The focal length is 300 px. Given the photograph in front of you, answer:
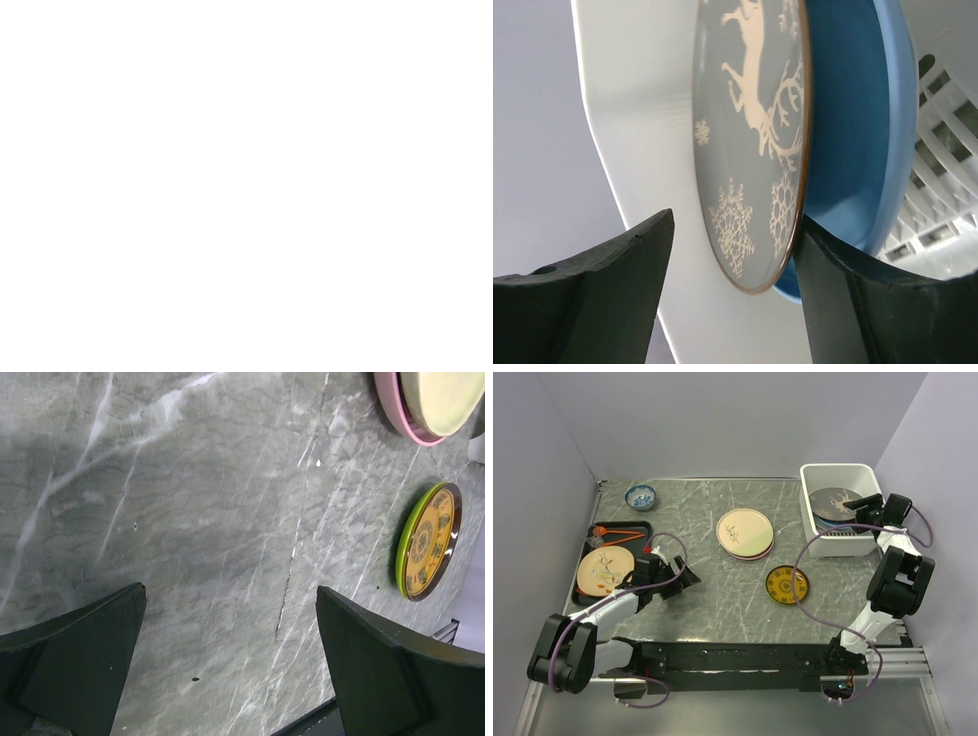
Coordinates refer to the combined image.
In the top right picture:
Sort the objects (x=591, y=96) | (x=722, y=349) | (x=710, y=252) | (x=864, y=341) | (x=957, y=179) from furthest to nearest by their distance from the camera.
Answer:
(x=591, y=96), (x=710, y=252), (x=722, y=349), (x=957, y=179), (x=864, y=341)

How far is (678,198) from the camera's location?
0.283m

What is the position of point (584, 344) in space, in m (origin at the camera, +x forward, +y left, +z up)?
(0.070, 0.037, -0.039)

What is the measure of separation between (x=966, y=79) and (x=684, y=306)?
23.9 cm

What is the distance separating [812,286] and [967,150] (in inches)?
4.77

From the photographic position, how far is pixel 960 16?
0.477 ft

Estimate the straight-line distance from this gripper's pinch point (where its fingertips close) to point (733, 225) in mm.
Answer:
55

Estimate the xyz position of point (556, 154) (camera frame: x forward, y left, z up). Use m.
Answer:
(0.492, 0.309, 0.044)

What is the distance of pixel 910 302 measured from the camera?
0.149ft

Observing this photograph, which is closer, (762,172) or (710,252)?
(762,172)

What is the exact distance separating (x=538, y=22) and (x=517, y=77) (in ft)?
0.256

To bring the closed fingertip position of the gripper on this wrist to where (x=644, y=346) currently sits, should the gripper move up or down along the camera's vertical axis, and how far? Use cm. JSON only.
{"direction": "down", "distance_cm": 4.1}

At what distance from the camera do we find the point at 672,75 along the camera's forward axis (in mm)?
311

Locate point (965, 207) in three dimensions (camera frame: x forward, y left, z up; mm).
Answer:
(162, -124, -15)

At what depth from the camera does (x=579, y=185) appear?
598 millimetres

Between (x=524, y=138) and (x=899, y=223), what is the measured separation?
0.495 metres

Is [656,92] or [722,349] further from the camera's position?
[656,92]

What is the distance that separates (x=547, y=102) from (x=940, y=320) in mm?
482

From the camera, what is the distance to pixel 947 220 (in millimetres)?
172

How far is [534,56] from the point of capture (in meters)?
0.344

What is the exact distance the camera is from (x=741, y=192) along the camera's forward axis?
191mm

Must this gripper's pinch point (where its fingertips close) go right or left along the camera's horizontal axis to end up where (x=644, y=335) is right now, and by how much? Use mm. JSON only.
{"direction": "left", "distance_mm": 30}

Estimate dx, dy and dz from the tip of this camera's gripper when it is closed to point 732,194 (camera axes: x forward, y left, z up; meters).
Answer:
(0.055, 0.001, 0.009)

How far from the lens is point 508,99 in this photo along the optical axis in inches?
14.62

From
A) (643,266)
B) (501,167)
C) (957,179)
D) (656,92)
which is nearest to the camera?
(643,266)

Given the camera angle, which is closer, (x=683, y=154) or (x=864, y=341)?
(x=864, y=341)

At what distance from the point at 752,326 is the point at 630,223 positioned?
136 millimetres
